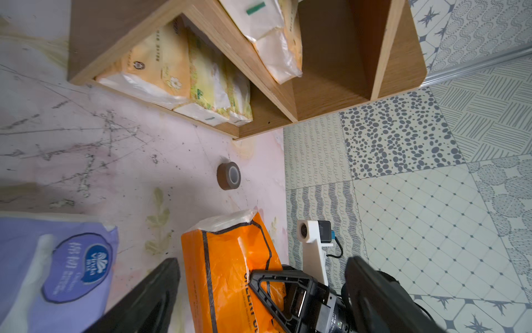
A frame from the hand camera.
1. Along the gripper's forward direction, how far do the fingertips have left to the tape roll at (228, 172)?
Around 282 millimeters to go.
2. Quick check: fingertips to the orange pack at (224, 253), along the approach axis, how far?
Close to 76 millimeters.
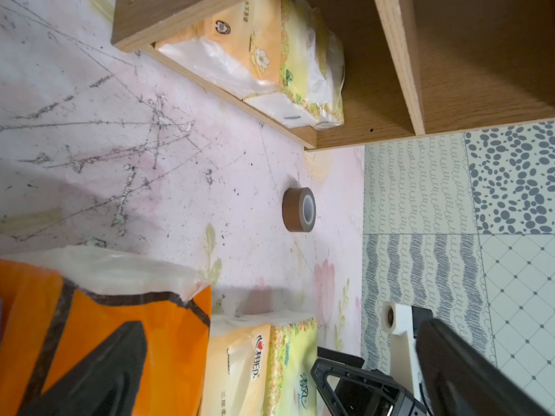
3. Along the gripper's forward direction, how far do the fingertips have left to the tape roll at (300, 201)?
Around 257 millimeters to go.
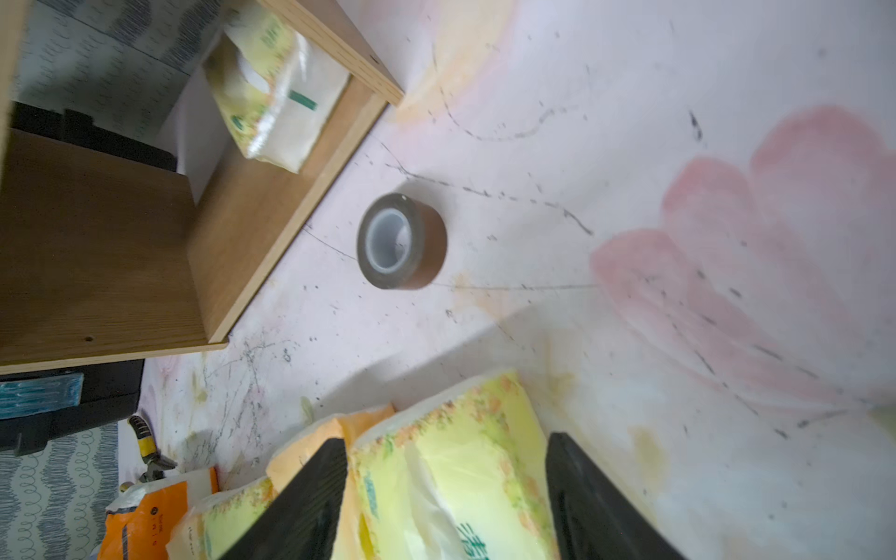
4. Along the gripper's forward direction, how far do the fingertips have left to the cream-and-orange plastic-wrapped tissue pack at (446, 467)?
Around 23 millimeters to go.
